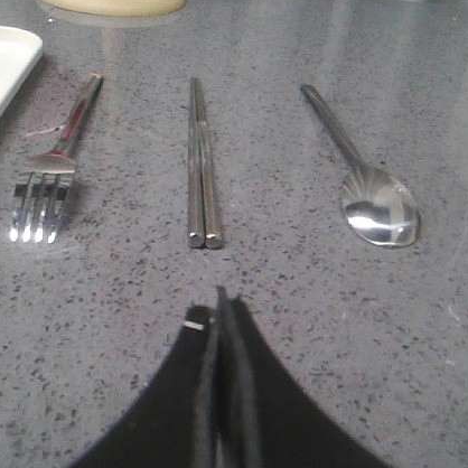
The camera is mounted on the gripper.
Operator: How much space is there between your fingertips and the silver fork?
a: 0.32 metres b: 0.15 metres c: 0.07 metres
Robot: b
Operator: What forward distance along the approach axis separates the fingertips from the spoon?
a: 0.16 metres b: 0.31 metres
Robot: a
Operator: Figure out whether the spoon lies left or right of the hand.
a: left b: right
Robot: b
